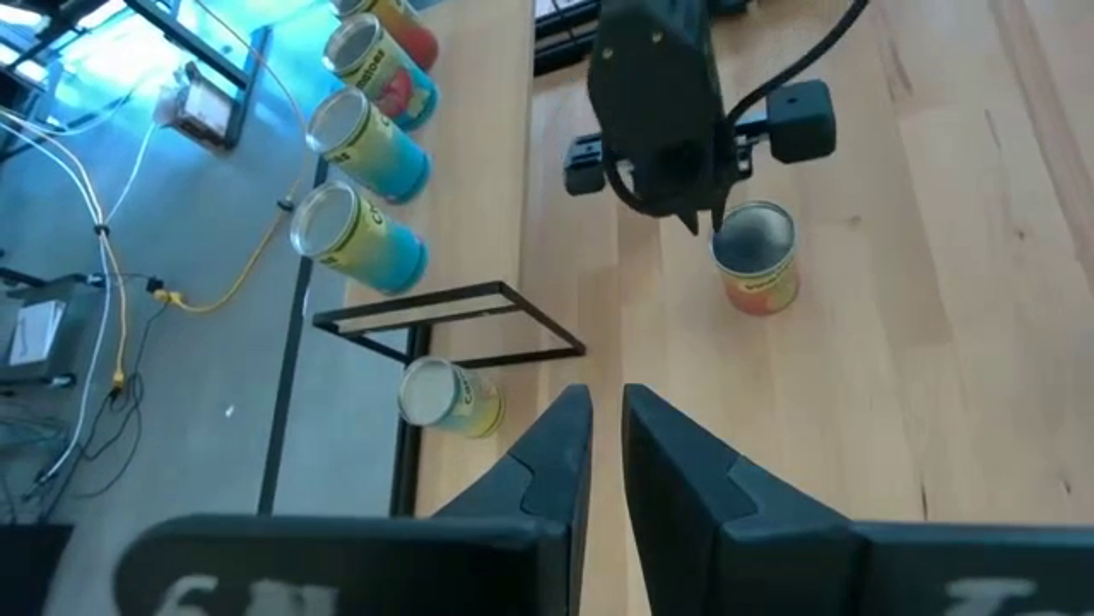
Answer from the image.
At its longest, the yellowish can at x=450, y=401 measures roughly 11.1cm.
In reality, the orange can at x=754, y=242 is 5.9cm wide.
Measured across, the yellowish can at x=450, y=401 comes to 6.3cm.
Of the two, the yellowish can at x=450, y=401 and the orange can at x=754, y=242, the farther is the yellowish can.
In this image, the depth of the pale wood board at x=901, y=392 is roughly 45.0cm.
